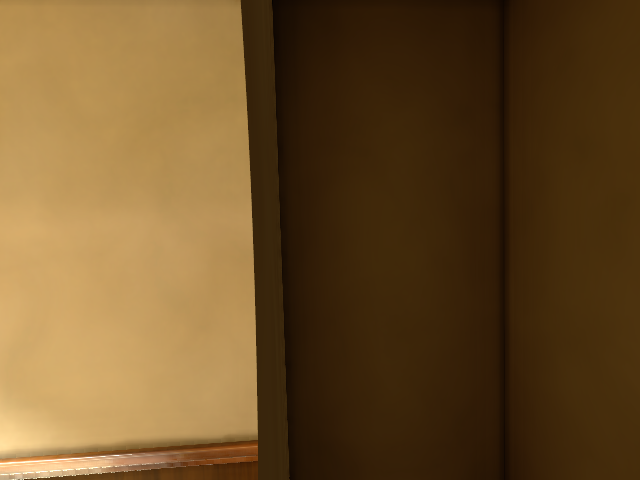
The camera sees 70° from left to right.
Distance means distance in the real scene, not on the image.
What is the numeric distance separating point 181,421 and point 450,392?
97.5 centimetres

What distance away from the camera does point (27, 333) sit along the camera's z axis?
1534mm

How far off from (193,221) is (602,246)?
48.02 inches

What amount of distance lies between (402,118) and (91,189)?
108.6 centimetres

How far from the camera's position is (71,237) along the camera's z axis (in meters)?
1.53

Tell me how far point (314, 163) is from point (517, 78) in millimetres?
737

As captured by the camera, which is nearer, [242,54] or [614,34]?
[614,34]

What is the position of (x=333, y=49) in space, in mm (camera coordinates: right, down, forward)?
(46, -652, 1559)

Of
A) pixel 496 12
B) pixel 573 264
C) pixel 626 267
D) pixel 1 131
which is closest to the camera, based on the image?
pixel 626 267

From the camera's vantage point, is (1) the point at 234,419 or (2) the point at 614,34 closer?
(2) the point at 614,34

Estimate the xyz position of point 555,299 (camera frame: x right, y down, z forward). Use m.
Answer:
(0.703, 0.178, 1.358)

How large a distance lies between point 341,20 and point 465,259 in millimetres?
943

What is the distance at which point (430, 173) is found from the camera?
5.307 ft

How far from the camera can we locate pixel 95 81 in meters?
1.50

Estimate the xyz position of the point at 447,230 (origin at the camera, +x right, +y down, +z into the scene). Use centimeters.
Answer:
(45.9, -3.4, 163.7)

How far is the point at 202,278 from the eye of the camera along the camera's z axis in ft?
5.16

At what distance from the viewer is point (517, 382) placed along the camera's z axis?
5.248 ft

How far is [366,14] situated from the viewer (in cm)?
156.0

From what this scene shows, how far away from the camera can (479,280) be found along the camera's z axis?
1.66 m

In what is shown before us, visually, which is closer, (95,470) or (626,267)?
(626,267)

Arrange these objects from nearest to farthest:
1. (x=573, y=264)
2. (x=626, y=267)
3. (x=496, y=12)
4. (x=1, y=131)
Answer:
(x=626, y=267) < (x=573, y=264) < (x=1, y=131) < (x=496, y=12)

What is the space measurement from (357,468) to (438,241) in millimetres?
882

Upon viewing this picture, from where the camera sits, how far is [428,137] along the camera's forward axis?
160.8 centimetres
